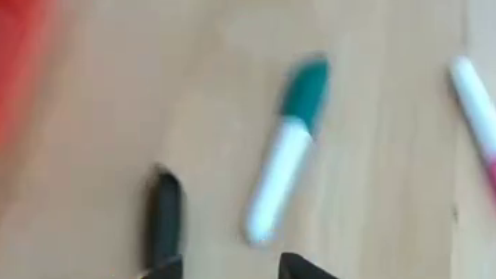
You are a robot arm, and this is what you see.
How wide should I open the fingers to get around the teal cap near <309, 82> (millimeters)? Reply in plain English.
Maybe 16 mm.
